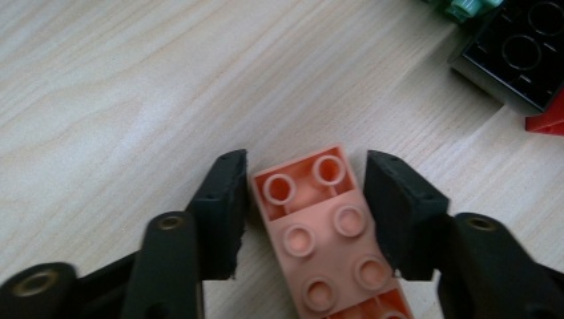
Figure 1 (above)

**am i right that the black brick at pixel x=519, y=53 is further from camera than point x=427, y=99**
No.

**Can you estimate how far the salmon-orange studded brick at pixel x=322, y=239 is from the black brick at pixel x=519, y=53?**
Around 90 millimeters.

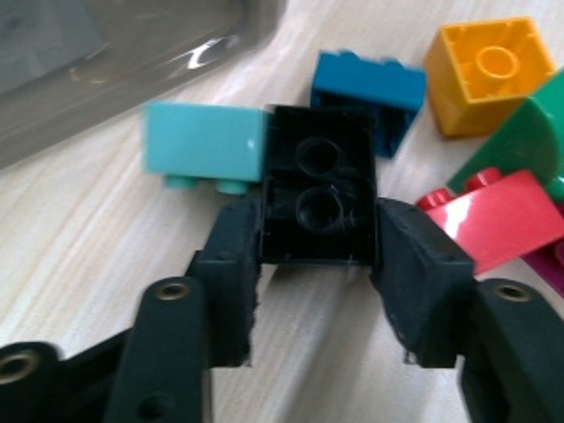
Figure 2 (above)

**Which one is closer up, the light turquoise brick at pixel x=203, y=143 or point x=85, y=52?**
The light turquoise brick at pixel x=203, y=143.

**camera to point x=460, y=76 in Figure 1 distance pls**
Around 118 millimeters.

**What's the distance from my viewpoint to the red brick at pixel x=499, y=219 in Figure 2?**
Around 94 millimeters.

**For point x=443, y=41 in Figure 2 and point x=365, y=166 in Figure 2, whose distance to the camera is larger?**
Point x=443, y=41 in Figure 2.

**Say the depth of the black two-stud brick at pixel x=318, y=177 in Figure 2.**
Around 95 millimeters.

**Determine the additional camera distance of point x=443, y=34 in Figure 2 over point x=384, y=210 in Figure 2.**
Around 34 millimeters.

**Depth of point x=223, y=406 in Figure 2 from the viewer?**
Around 108 millimeters.

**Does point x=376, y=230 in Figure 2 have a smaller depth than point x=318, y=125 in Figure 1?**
Yes.

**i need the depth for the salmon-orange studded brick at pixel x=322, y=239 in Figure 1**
Around 89 millimeters.

